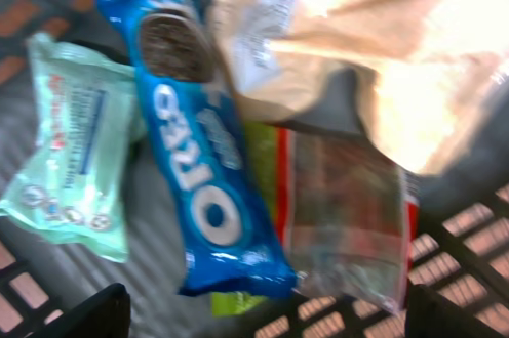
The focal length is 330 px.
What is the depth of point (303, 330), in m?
0.20
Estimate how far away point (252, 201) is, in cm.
16.8
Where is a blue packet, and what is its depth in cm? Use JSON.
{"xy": [235, 256], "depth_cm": 16.4}
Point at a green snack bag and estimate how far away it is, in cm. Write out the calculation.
Pixel: (60, 200)
Opposite edges: (52, 242), (103, 55)
Size in pixels = √((103 - 52)² + (242 - 55)²) = 194 px
Actual size ≈ 12.0 cm
Distance from the camera = focal length · actual size / size in pixels = 330 · 12.0 / 194 = 20.4 cm
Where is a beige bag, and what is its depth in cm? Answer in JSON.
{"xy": [442, 47], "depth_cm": 15.9}
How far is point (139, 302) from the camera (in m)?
0.25
